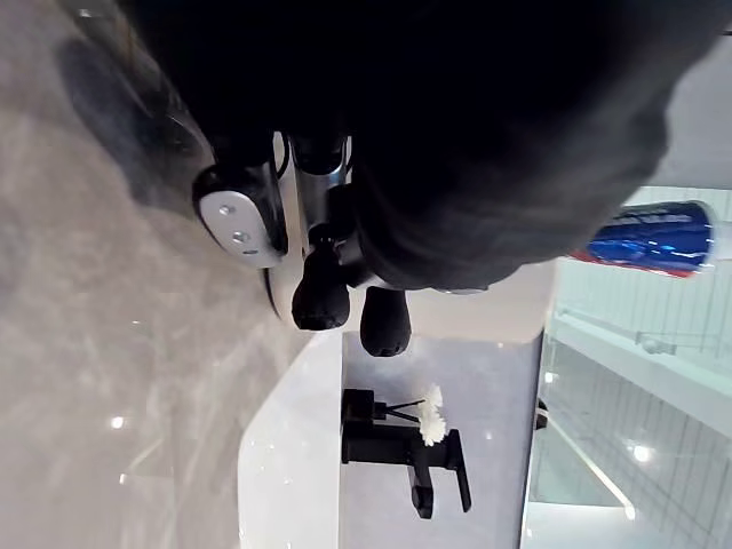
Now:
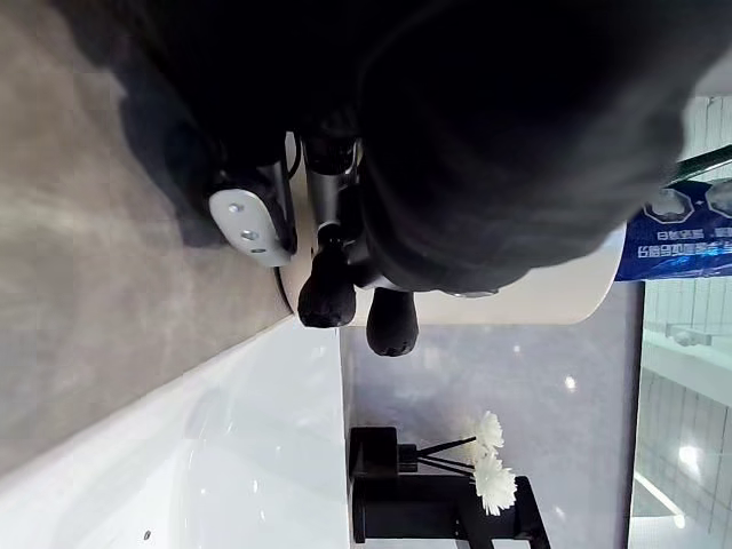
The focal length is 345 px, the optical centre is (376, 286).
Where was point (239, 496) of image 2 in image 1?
[279, 418]
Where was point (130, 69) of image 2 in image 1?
on the gripper
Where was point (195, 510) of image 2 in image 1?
[254, 424]
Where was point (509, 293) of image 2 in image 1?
[430, 318]
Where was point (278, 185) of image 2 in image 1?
on the gripper
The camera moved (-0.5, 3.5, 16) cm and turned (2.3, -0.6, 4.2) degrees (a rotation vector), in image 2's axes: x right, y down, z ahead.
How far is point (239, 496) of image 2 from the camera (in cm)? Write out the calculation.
In image 1: (279, 418)
Lens distortion: small
Corrected for the turn = (279, 418) rotated by (-2.3, 0.6, -4.2) degrees = (292, 440)
Parallax in y = 440 - 496 = -56 px
Pixels from centre = 440 - 286 = 154 px
Depth = (focal length * move down - pixels from centre * move ahead) / parallax = (345 * 3.5 - 154 * 16) / (-56) = (1207.5 - 2464) / (-56) = -1256.5 / (-56) = 22.4 cm
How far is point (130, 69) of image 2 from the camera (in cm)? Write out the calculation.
In image 1: it moves with the camera, so can't triangulate
Depth: about 6.8 cm
